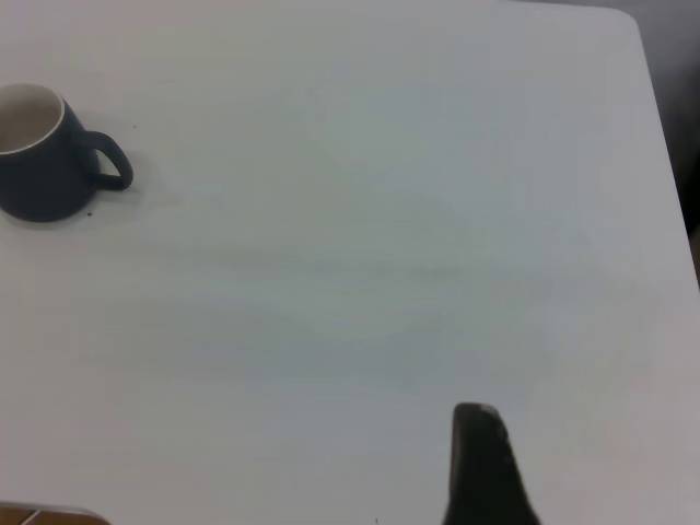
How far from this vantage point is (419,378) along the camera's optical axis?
1.661 ft

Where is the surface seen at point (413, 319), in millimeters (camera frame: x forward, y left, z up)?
(533, -56, -42)

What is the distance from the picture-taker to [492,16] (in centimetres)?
73.1

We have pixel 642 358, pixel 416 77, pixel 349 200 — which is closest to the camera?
pixel 642 358

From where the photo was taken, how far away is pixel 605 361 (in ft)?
1.691

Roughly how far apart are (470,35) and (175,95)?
0.316 m

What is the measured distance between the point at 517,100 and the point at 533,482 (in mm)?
376

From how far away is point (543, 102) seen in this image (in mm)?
663

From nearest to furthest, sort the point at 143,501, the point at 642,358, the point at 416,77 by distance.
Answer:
the point at 143,501 < the point at 642,358 < the point at 416,77

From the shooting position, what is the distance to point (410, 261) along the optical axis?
56.2 cm

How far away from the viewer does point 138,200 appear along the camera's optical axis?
595mm

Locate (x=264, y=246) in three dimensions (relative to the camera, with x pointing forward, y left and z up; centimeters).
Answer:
(57.0, 6.9, 1.8)

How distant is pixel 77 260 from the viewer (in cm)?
56.1

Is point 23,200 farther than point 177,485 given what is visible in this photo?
Yes

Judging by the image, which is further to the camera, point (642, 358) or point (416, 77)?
point (416, 77)

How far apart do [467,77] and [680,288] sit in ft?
0.953

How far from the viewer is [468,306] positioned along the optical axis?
1.772 ft

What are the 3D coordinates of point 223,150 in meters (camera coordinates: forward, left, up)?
(0.627, 0.113, 0.111)

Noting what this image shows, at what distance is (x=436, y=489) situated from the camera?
0.463 m

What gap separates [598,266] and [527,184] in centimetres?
9.9

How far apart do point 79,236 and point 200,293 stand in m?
0.123

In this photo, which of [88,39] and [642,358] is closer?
[642,358]

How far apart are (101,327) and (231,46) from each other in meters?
0.339
